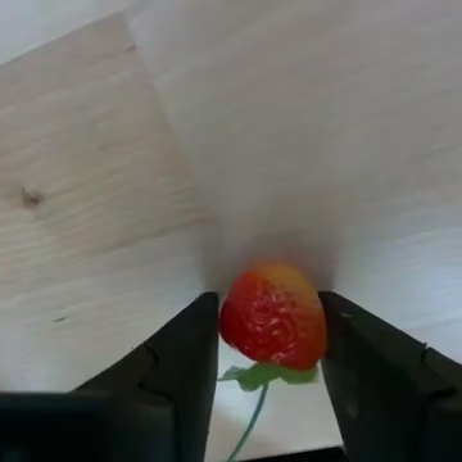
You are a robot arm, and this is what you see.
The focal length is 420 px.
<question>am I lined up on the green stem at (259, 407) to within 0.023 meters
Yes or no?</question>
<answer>no</answer>
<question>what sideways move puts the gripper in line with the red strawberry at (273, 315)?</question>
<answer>With respect to the gripper tips, the lateral displacement of the red strawberry at (273, 315) is 0.002 meters to the right.</answer>
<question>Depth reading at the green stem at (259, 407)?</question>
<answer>By my estimate, the green stem at (259, 407) is 0.132 meters from the camera.</answer>
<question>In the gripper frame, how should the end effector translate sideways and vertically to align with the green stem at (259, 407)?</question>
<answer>To center the green stem at (259, 407) on the tool axis, the gripper moves 0.003 meters to the right and 0.042 meters down.</answer>
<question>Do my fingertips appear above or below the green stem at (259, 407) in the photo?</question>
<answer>The fingertips appear above the green stem at (259, 407) in the photo.</answer>
